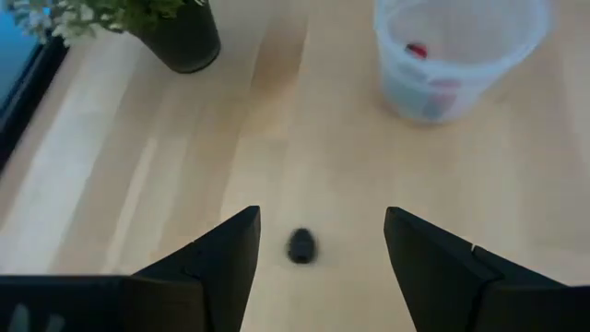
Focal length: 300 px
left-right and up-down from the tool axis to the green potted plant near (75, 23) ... left: 15.3 cm; up: 7.9 cm
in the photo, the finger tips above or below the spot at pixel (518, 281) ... above
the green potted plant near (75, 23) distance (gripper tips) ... 20.6 cm
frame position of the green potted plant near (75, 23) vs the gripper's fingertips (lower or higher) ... higher
